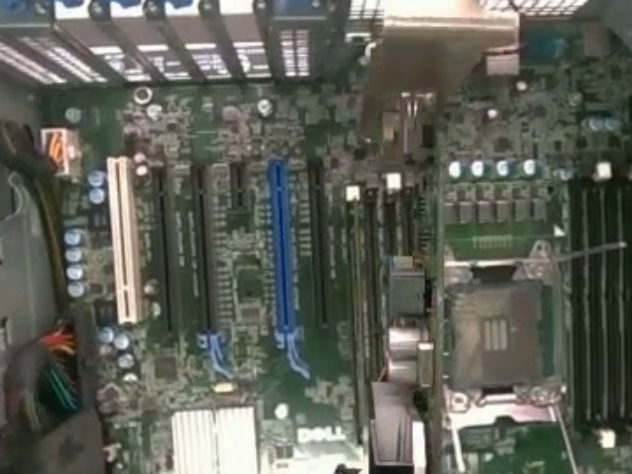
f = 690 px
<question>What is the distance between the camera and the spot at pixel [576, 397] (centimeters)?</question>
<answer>Approximately 37.5 cm.</answer>
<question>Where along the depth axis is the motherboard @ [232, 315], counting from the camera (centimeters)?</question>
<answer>The camera is 37.8 cm from the motherboard @ [232, 315].</answer>
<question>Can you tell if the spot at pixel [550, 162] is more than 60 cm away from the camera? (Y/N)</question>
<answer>N</answer>
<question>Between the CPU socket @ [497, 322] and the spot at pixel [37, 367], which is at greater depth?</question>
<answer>Farther: the CPU socket @ [497, 322]</answer>
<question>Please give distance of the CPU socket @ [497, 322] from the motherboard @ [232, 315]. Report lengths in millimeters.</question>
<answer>Looks like 146 mm.</answer>
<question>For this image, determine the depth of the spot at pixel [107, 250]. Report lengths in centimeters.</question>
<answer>It's 37.8 cm away.</answer>
